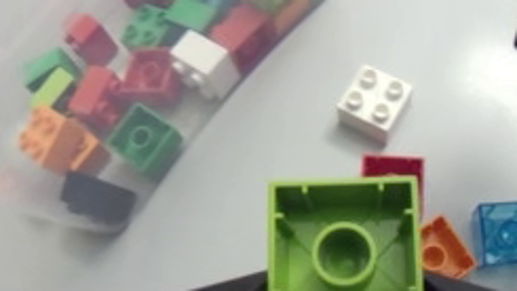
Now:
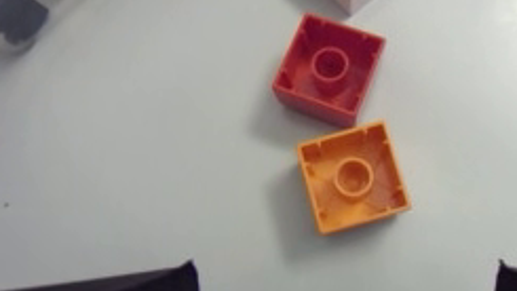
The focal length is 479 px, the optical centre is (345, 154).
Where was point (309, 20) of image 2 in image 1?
[367, 160]
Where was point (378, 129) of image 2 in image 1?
[440, 223]
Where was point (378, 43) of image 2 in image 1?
[420, 162]
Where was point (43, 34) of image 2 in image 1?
[135, 214]
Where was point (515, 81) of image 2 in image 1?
[516, 158]
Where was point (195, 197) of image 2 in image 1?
out of view
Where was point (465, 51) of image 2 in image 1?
[475, 148]
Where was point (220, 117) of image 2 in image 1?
hidden
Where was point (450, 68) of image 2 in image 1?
[469, 164]
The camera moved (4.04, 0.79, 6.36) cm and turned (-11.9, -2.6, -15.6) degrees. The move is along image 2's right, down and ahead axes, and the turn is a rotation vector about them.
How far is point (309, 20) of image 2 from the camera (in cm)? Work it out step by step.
Same point in image 1: (367, 160)
Lens distortion: small
With the camera's turn undone = (367, 160) rotated by (11.9, 2.6, 15.6) degrees = (400, 69)
Parallax in x = 400 − 309 = 91 px
Pixels from centre = 400 − 345 = 55 px
Depth = (focal length × move right − pixels from centre × move ahead) ÷ parallax = (479 × 4.04 − 55 × 6.36) ÷ 91 = (1935.16 − 349.8) ÷ 91 = 1585.36 ÷ 91 = 17.4 cm
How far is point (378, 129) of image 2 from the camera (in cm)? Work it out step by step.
Same point in image 1: (440, 223)
Lens distortion: small
With the camera's turn undone = (440, 223) rotated by (11.9, 2.6, 15.6) degrees = (453, 150)
Parallax in x = 453 − 378 = 75 px
Pixels from centre = 453 − 345 = 108 px
Depth = (focal length × move right − pixels from centre × move ahead) ÷ parallax = (479 × 4.04 − 108 × 6.36) ÷ 75 = (1935.16 − 686.88) ÷ 75 = 1248.28 ÷ 75 = 16.6 cm
